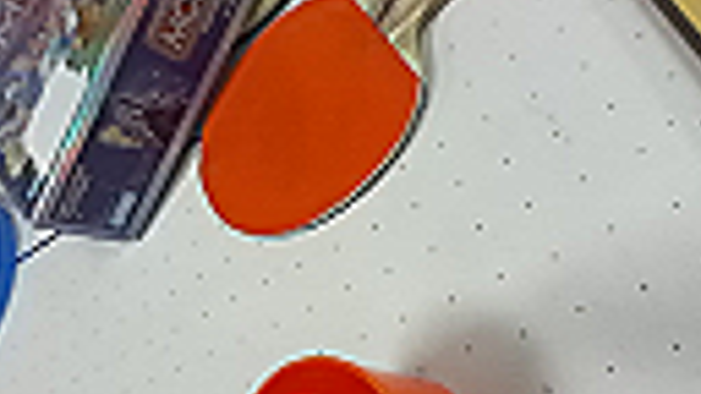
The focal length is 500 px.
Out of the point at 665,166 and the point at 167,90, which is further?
the point at 167,90

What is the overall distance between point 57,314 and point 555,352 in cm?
38.6

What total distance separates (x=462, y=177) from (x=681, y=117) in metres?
0.10

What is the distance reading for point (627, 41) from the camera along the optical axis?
0.22 metres

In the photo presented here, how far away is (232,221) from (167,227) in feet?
0.25

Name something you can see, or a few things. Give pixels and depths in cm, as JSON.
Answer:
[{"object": "orange ping-pong paddle", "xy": [314, 106], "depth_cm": 31.1}]

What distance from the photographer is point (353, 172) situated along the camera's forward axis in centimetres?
27.8

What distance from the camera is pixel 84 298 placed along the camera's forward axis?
40.0cm

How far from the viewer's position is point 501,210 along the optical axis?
233 millimetres

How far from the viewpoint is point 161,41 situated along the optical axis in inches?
13.00

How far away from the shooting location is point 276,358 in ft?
0.92

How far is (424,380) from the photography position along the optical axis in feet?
0.71

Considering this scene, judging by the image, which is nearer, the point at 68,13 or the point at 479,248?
the point at 479,248

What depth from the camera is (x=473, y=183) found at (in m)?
0.24

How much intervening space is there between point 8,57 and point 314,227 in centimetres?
31.4

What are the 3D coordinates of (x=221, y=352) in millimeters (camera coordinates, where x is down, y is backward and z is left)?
(95, -305, 77)

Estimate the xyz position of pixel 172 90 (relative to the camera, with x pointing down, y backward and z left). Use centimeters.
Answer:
(-7.2, -34.7, 11.9)

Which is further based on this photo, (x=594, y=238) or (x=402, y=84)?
(x=402, y=84)
